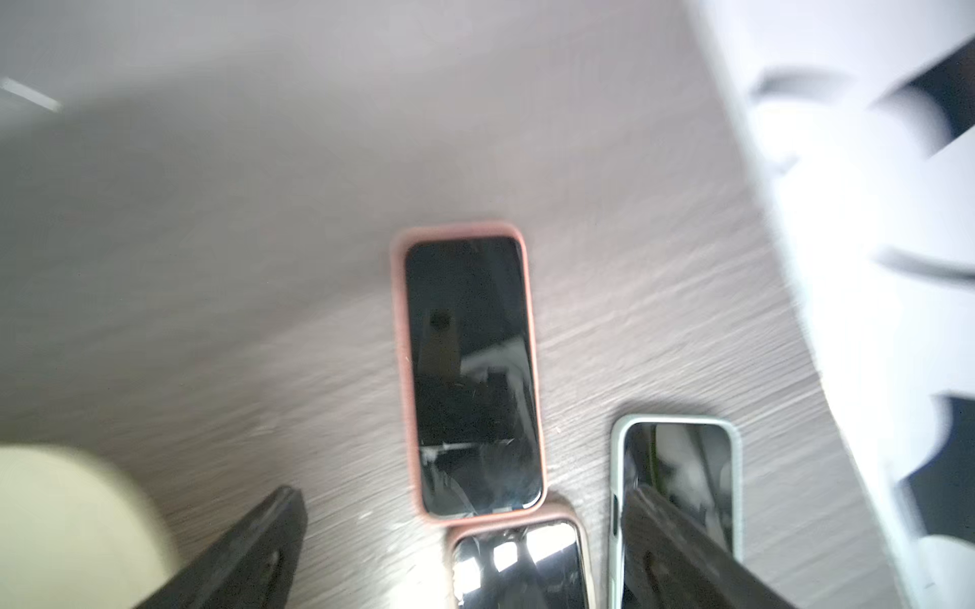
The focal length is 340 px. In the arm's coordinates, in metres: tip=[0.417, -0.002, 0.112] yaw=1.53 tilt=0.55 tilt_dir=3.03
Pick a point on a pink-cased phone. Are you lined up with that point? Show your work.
Pink-cased phone: pixel (468, 368)
Spot straight below the gripper: (470, 418)
Gap right in the picture ≈ -0.001 m
Gap up in the picture ≈ 0.026 m
Picture right, in the arm's axes = (cos(yaw), sin(yaw)) = (cos(1.53), sin(1.53)) = (0.041, 0.999)
Picture up, in the arm's axes = (-sin(yaw), cos(yaw)) = (-0.999, 0.041)
Move = gap right * picture right + gap up * picture up = -0.001 * (0.041, 0.999) + 0.026 * (-0.999, 0.041) = (-0.026, 0.000) m
Goal = tip + move = (0.417, -0.002) + (-0.026, 0.000) = (0.391, -0.002) m
Distance to move = sqrt((-0.026)^2 + 0.000^2) = 0.026 m
Lined up (within 0.02 m)? 0.026 >= 0.02, so no
